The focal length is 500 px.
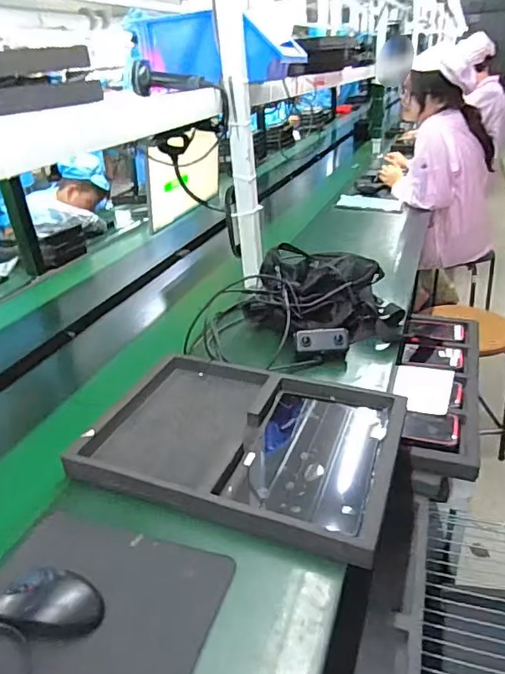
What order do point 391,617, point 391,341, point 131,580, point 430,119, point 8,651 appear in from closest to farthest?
point 8,651 < point 131,580 < point 391,617 < point 391,341 < point 430,119

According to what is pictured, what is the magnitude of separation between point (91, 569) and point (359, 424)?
0.396 m

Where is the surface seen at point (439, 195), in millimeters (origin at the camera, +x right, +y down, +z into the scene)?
(646, -490, 1726)

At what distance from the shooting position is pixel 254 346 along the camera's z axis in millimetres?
1008

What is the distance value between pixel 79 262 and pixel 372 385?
1070 millimetres

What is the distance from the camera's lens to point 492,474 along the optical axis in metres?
1.545

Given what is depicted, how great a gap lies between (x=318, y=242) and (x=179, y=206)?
53.9 centimetres

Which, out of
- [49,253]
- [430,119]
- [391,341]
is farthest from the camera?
[430,119]

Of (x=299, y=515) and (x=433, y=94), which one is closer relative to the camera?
(x=299, y=515)

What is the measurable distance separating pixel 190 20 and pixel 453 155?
99.2 centimetres

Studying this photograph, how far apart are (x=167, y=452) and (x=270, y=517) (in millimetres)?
192

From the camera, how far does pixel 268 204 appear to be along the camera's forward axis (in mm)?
2828

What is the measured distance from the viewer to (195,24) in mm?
1022

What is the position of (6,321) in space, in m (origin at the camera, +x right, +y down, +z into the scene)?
(-0.646, -0.041, 1.310)

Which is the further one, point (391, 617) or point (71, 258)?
point (71, 258)

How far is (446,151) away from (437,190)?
0.132 m

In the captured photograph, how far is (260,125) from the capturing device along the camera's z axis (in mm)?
2690

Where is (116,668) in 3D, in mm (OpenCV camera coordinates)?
(-127, 310, 467)

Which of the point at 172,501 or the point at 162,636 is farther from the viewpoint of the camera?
the point at 172,501

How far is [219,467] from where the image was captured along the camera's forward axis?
677 millimetres

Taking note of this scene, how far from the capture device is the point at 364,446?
0.682m

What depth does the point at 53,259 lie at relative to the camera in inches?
57.71

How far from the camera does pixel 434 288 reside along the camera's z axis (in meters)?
2.436
